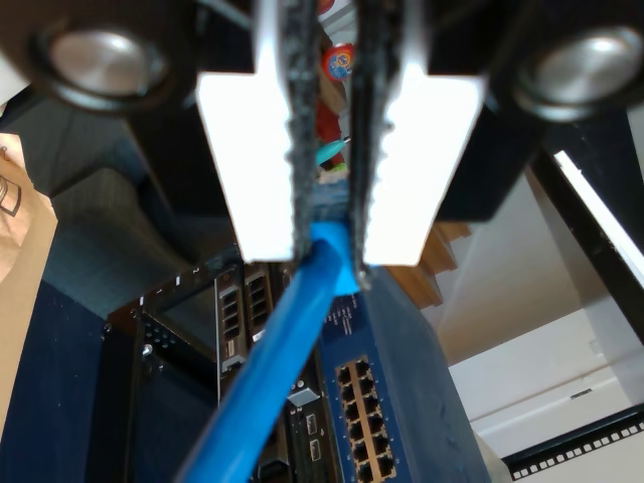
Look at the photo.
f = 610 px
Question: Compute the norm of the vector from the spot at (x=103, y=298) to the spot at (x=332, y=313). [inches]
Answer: 32.9

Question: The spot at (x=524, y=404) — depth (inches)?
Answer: 119.0

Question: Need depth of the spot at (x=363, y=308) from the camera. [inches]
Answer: 17.8

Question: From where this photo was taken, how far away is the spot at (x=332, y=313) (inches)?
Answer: 18.2

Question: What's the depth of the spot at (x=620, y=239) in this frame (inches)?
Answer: 14.9

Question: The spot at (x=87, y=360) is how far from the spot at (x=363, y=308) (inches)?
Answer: 10.9

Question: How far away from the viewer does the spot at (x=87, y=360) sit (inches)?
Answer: 22.3

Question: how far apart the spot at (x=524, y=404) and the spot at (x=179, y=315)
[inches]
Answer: 108.8

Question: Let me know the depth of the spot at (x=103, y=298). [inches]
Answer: 46.6

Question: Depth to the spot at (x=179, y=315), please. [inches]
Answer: 24.4

